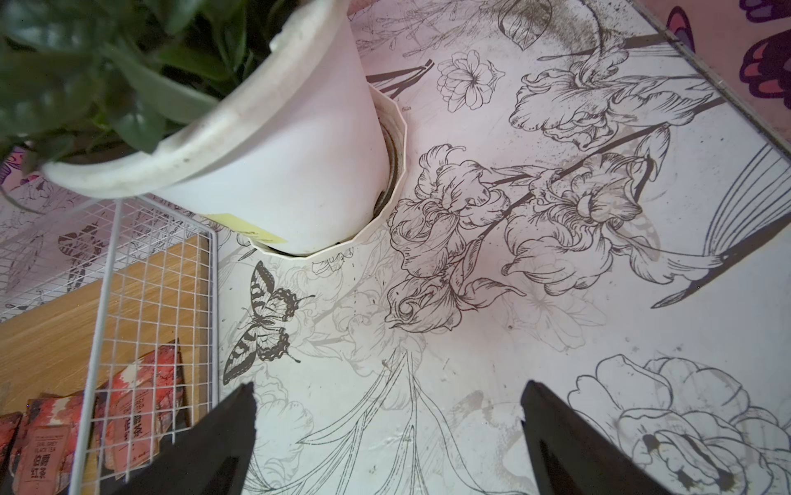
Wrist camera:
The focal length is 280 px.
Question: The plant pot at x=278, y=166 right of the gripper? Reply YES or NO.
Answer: NO

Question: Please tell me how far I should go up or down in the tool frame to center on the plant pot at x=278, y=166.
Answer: 6.0cm up

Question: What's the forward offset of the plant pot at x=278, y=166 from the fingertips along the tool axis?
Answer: 6.6cm

